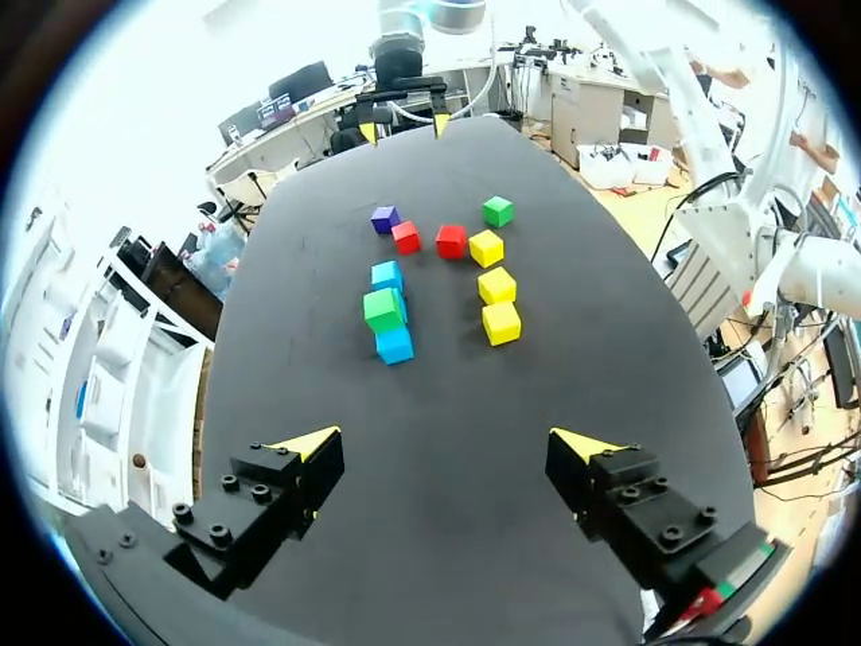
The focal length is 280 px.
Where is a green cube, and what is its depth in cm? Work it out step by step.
Position in the image: (384, 315)
Edges: (376, 290), (388, 330)
Span in the image = √((388 − 376)² + (330 − 290)²) = 42 px
Real span ≈ 4.1 cm
Depth = focal length × real span ÷ span in the image = 280 × 4.1 ÷ 42 = 27.3 cm
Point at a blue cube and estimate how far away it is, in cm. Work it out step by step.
Position in the image: (393, 343)
Edges: (377, 351), (410, 342)
Span in the image = √((410 − 377)² + (351 − 342)²) = 34 px
Real span ≈ 3.5 cm
Depth = focal length × real span ÷ span in the image = 280 × 3.5 ÷ 34 = 28.8 cm
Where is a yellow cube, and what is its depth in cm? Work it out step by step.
Position in the image: (501, 319)
Edges: (496, 304), (507, 340)
Span in the image = √((507 − 496)² + (340 − 304)²) = 38 px
Real span ≈ 3.7 cm
Depth = focal length × real span ÷ span in the image = 280 × 3.7 ÷ 38 = 27.3 cm
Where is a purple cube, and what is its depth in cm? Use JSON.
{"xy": [384, 218], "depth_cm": 38.6}
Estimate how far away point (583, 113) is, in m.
1.330
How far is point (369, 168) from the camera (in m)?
0.558
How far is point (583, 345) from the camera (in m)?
0.270
